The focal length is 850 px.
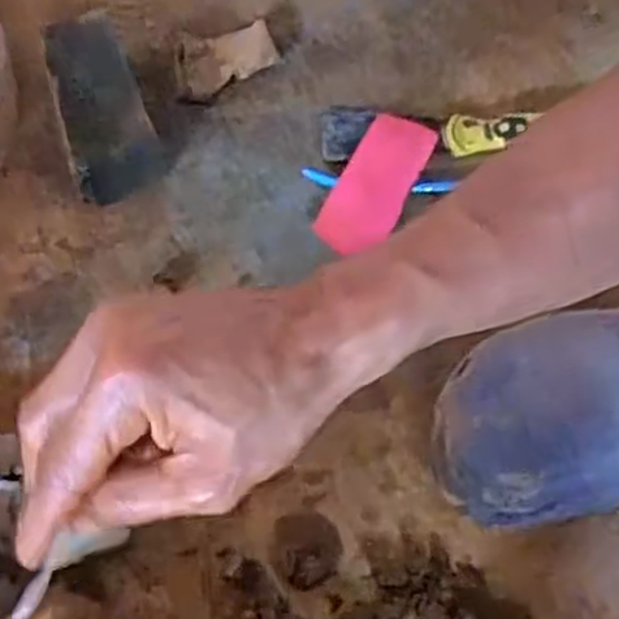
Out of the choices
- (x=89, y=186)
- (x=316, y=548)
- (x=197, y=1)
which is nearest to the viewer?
(x=316, y=548)

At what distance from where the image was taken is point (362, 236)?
0.543m

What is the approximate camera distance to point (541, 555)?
48.5cm

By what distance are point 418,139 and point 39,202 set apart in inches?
10.17

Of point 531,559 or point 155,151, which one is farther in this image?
point 155,151

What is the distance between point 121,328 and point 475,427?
0.750 feet

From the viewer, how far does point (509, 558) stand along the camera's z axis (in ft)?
1.585

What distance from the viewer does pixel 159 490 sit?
12.41 inches

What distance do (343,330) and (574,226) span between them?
0.103m

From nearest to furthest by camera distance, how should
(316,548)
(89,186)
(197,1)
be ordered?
(316,548) < (89,186) < (197,1)

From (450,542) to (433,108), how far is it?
0.295 meters

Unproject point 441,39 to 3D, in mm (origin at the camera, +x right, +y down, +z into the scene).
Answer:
(94, -195, 625)

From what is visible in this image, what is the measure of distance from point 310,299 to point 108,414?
91mm

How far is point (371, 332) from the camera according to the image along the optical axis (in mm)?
328

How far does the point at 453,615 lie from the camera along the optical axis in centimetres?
46.8

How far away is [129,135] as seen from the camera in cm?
55.8

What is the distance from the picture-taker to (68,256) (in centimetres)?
54.6

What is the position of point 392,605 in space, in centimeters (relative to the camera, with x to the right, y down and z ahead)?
(4.2, 15.6, 46.5)

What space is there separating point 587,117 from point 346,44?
29.8cm

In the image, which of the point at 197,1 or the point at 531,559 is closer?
the point at 531,559

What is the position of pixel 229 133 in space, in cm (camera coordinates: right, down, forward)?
(-5.6, -12.1, 57.9)

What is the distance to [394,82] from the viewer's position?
613 mm
